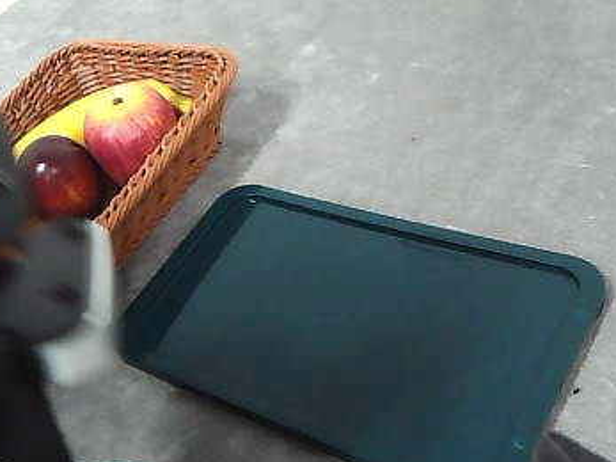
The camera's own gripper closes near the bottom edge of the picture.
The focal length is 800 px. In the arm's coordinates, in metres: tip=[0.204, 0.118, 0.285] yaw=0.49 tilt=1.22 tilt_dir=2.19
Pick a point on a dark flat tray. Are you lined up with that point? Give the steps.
Dark flat tray: at (371, 343)
Going straight down, the gripper lands: below the image
Gap right in the image ≈ -0.007 m
Gap up in the image ≈ 0.240 m
Image right, in the arm's axes = (cos(yaw), sin(yaw)) = (cos(0.49), sin(0.49)) = (0.882, 0.471)
Image up, in the arm's axes = (-sin(yaw), cos(yaw)) = (-0.471, 0.882)
Move = gap right × image right + gap up × image up = -0.007 × (0.882, 0.471) + 0.240 × (-0.471, 0.882) = (-0.119, 0.208) m
Goal = tip + move = (0.204, 0.118) + (-0.119, 0.208) = (0.085, 0.326) m
Length of the move = √((-0.119)² + 0.208²) = 0.240 m
Lined up (within 0.02 m)? 0.240 ≥ 0.02, so no
